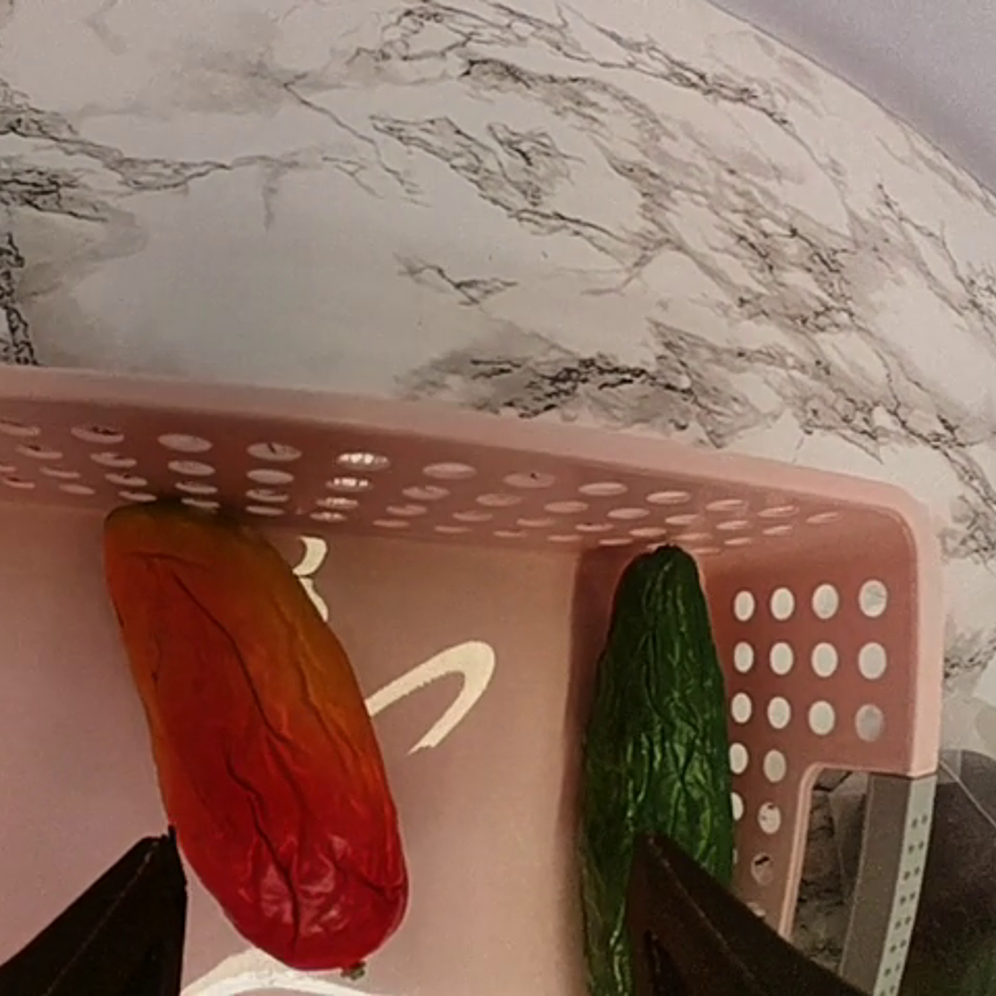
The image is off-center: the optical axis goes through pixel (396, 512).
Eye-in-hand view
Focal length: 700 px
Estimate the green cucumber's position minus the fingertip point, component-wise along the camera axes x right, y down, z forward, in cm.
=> (6.3, 0.2, 6.4)
